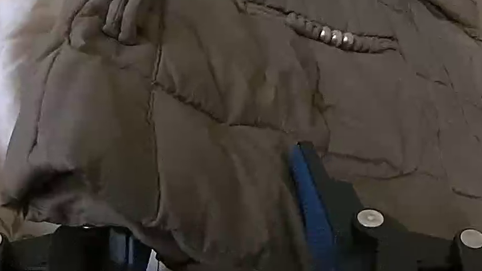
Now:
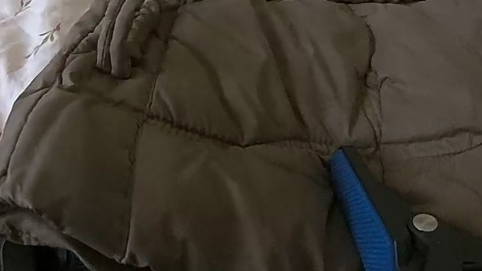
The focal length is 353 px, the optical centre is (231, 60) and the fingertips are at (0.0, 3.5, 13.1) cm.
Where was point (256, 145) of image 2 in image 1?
[238, 126]
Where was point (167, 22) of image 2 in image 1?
[159, 2]
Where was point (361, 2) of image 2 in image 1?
[311, 38]
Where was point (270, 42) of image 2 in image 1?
[247, 46]
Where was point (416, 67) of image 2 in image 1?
[351, 102]
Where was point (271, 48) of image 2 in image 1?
[248, 52]
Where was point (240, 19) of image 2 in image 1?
[222, 19]
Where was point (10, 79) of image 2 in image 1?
out of view
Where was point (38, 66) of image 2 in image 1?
[16, 9]
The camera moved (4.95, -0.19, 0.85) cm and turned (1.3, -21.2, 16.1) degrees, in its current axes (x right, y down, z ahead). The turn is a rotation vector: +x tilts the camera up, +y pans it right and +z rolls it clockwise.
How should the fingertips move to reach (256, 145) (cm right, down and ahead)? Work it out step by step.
Match in image 1: (238, 126)
Lens distortion: small
Corrected for the turn = (238, 126) rotated by (-1.3, 21.2, -16.1) degrees = (397, 116)
Parallax in x = 397 − 256 = 141 px
Pixels from centre = 397 − 231 = 166 px
Depth = (focal length × move right − pixels from centre × move ahead) / parallax = (353 × 4.95 − 166 × 0.85) / 141 = (1747.35 − 141.1) / 141 = 1606.25 / 141 = 11.4 cm
Right of the camera = (x − centre x) × depth / focal length = (256 − 231) × 11.4 / 353 = 0.8 cm
Down from the camera = (y − centre y) × depth / focal length = (145 − 60) × 11.4 / 353 = 2.7 cm
Offset = (right, down, depth) − fingertips = (0.8, 2.7, 11.4) − (0.0, 3.5, 13.1) = (0.8, -0.8, -1.7) cm
Would closing now pinch that exact spot? maybe
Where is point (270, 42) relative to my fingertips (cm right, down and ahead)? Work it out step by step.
Match in image 1: (247, 46)
Lens distortion: small
Corrected for the turn = (247, 46) rotated by (-1.3, 21.2, -16.1) degrees = (381, 29)
Parallax in x = 381 − 270 = 111 px
Pixels from centre = 381 − 231 = 150 px
Depth = (focal length × move right − pixels from centre × move ahead) / parallax = (353 × 4.95 − 150 × 0.85) / 111 = (1747.35 − 127.5) / 111 = 1619.85 / 111 = 14.6 cm
Right of the camera = (x − centre x) × depth / focal length = (270 − 231) × 14.6 / 353 = 1.6 cm
Down from the camera = (y − centre y) × depth / focal length = (42 − 60) × 14.6 / 353 = -0.7 cm
Offset = (right, down, depth) − fingertips = (1.6, -0.7, 14.6) − (0.0, 3.5, 13.1) = (1.6, -4.2, 1.5) cm
Would closing now pinch that exact spot? no
